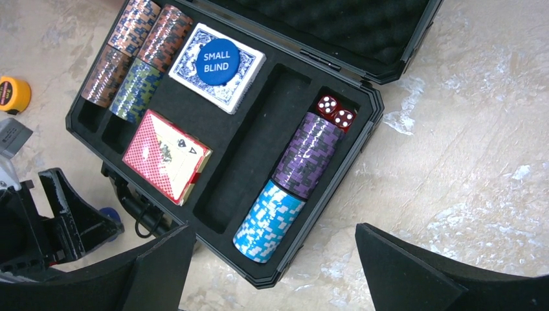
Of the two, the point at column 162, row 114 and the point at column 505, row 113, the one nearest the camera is the point at column 505, row 113.
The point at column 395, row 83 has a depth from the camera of 29 cm.
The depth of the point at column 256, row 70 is 27 cm.
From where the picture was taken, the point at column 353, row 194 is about 29 cm away.
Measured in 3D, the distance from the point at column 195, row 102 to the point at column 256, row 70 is 7 cm.
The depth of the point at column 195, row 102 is 29 cm.
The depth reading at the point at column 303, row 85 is 28 cm.
